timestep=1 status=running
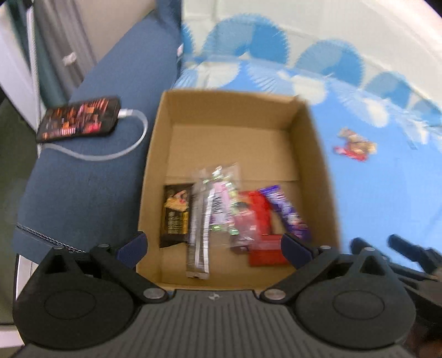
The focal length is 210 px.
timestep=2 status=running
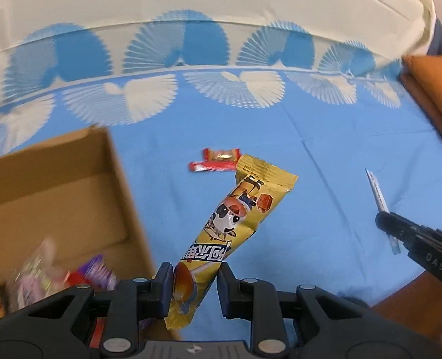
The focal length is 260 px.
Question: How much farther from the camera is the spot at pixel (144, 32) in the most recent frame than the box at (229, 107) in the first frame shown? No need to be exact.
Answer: 13 cm

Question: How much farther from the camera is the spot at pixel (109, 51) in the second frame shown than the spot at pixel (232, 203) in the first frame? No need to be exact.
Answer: 17 cm

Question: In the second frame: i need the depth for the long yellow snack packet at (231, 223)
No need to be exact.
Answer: approximately 14 cm

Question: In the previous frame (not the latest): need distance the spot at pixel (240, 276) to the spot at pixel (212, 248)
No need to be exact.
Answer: approximately 7 cm

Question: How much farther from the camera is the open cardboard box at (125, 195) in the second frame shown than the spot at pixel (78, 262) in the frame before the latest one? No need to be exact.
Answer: 22 cm

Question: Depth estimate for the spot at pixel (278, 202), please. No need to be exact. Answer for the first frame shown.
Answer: approximately 36 cm

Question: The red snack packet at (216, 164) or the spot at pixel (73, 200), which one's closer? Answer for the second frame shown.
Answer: the spot at pixel (73, 200)

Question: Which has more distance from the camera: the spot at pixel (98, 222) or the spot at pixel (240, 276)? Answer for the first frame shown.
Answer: the spot at pixel (240, 276)

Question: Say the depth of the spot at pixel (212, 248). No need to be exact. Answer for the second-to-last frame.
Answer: approximately 34 cm

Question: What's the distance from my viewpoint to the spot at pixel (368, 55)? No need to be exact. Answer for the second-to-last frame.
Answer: approximately 45 cm

